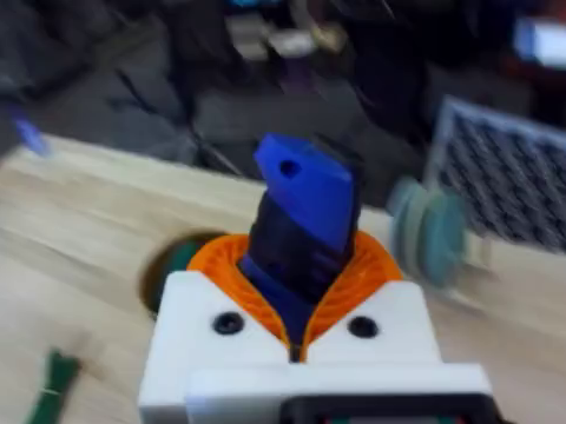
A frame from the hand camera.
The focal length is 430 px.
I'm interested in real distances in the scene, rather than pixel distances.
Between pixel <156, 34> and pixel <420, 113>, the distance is three hundred fifty-five centimetres.
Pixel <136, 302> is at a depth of sixty-one centimetres.
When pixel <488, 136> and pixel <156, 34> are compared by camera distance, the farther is pixel <156, 34>.
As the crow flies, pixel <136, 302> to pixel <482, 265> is forty-seven centimetres.
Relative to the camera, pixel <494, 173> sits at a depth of one hundred forty-eight centimetres.
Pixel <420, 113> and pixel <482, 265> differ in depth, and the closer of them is pixel <482, 265>.
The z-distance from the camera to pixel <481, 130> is one hundred forty-eight centimetres.
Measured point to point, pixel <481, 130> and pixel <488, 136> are three centimetres apart.
